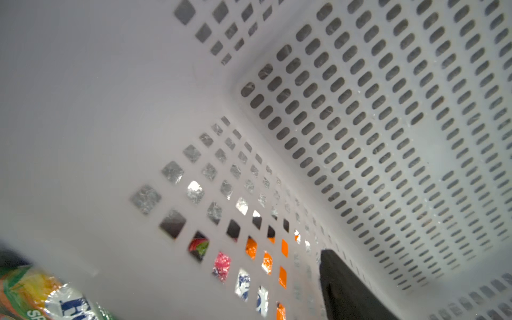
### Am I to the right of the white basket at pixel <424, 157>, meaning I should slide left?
no

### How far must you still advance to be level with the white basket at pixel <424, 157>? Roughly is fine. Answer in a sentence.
Along the tool axis, the white basket at pixel <424, 157> sits beyond the tool tip by 6 centimeters.

